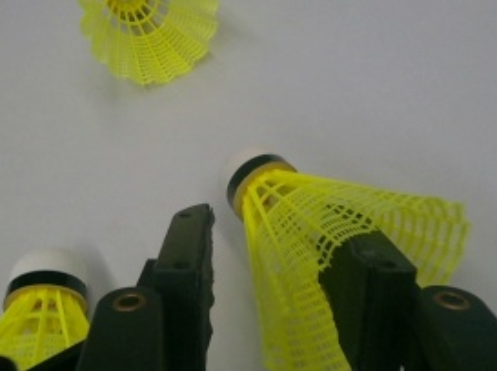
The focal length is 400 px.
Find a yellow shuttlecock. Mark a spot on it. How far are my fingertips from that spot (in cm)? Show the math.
Where the fingertips would meet: at (263, 241), depth ≈ 11.2 cm
Yellow shuttlecock: at (152, 30), depth ≈ 21.0 cm
Ahead = object depth − fingertip depth = 21.0 − 11.2 = 9.8 cm
Right of the fingertips ≈ -5.1 cm
Down from the fingertips ≈ -10.6 cm
Straight-line distance = √(ahead² + right² + down²) = √(9.8² + (-5.1)² + (-10.6)²) = 15.3 cm
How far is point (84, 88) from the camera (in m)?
0.21
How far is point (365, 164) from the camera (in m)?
0.16
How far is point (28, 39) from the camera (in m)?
0.23
